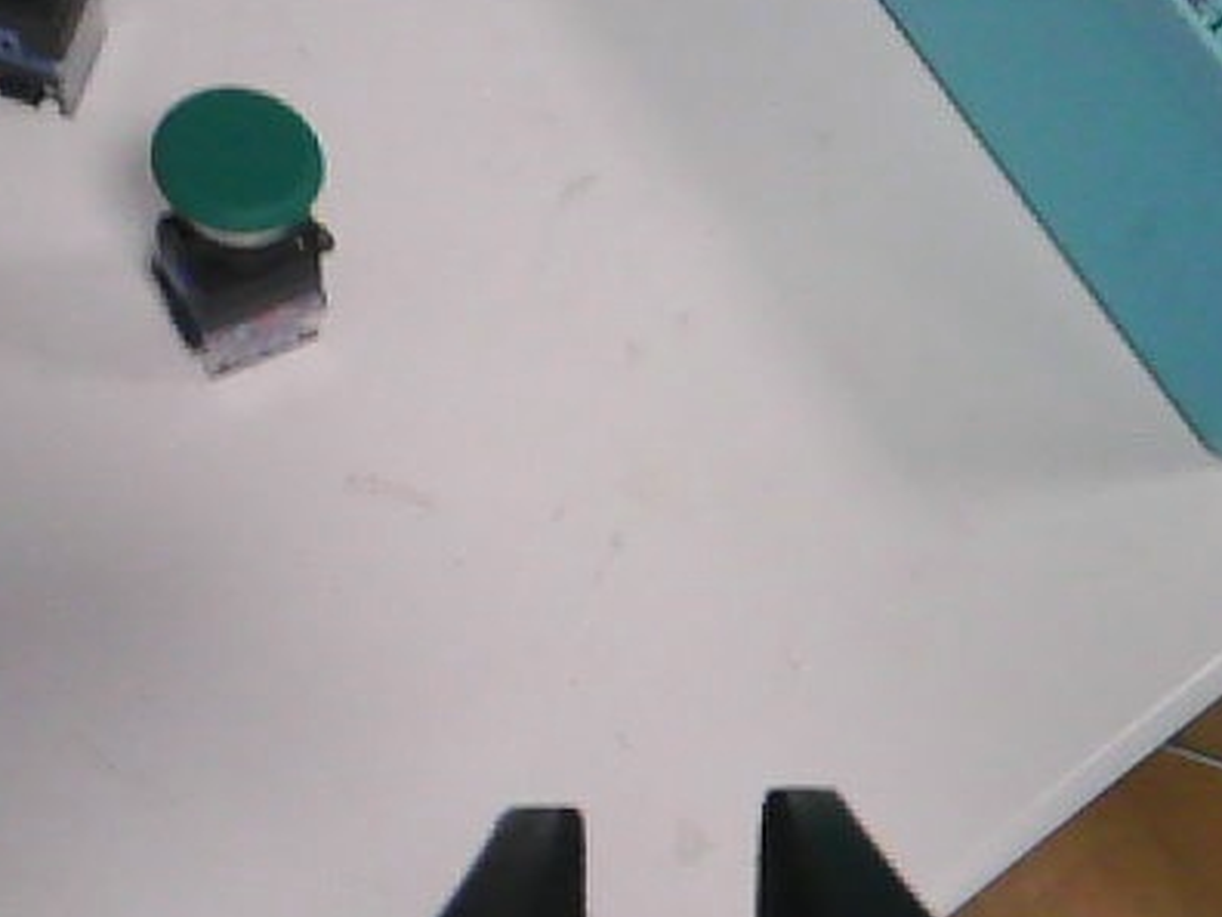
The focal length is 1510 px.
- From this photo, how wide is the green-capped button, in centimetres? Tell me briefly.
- 3.8 centimetres, roughly.
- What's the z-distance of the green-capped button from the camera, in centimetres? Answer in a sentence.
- The camera is 35.6 centimetres from the green-capped button.
